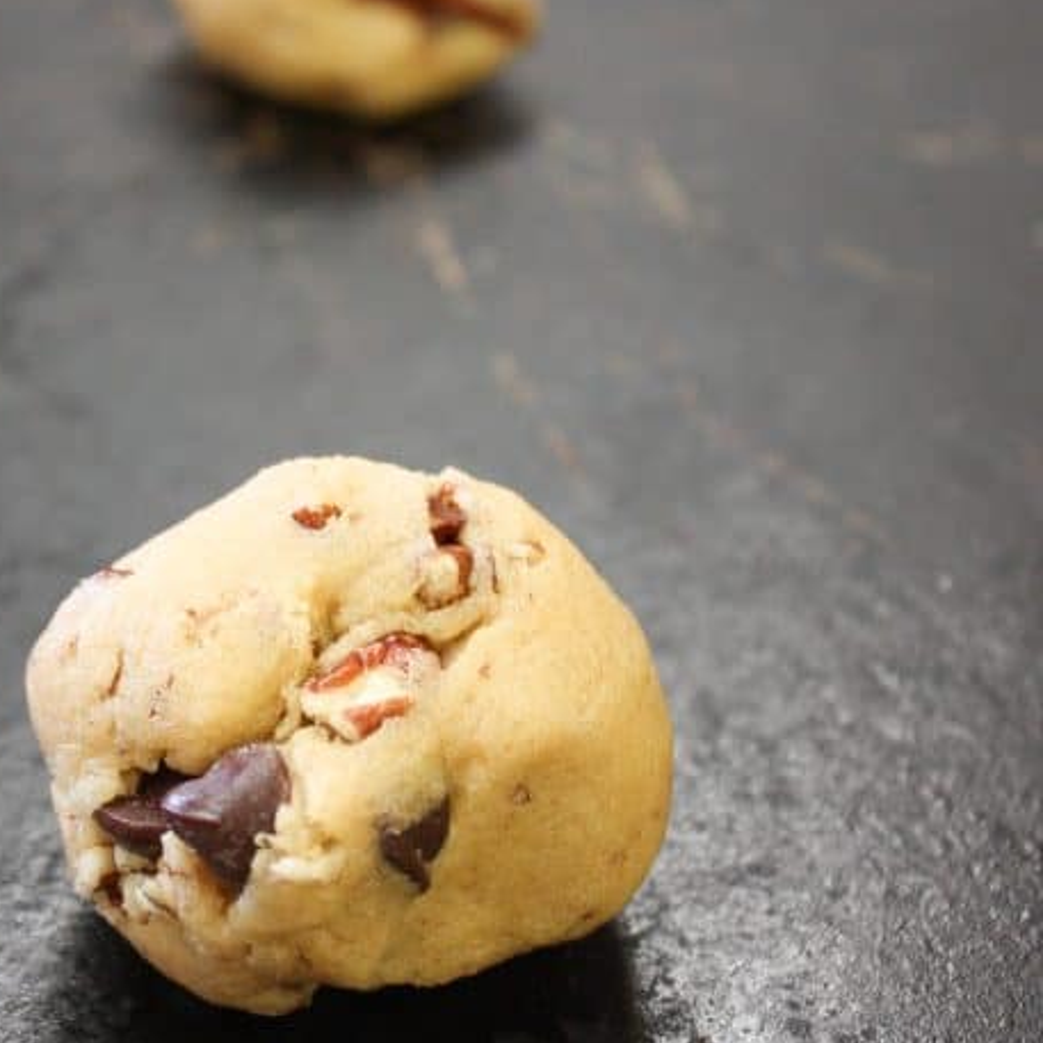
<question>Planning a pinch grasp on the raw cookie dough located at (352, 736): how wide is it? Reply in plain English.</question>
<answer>The true width of the raw cookie dough located at (352, 736) is 4.3 centimetres.</answer>
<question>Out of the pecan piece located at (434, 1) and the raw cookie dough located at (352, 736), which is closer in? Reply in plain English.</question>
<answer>Looking at the pecan piece located at (434, 1) and the raw cookie dough located at (352, 736), what sits nearer the lens is the raw cookie dough.</answer>
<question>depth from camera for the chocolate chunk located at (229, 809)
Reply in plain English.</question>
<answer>In this image, the depth of the chocolate chunk located at (229, 809) is roughly 22.3 centimetres.</answer>
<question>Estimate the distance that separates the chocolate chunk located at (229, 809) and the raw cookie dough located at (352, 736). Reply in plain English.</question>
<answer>A string stretched from the chocolate chunk located at (229, 809) to the raw cookie dough located at (352, 736) would measure 1.0 centimetres.</answer>
